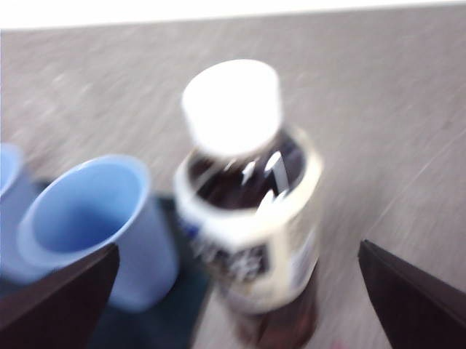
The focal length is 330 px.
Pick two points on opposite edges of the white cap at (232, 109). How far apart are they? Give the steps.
True size: about 3.4 cm
Endpoints: (227, 61), (237, 154)
Size in pixels = sqrt((237 - 227)^2 + (154 - 61)^2) = 94 px
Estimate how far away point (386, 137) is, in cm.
35.8
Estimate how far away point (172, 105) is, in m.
0.466
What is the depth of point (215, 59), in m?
0.527
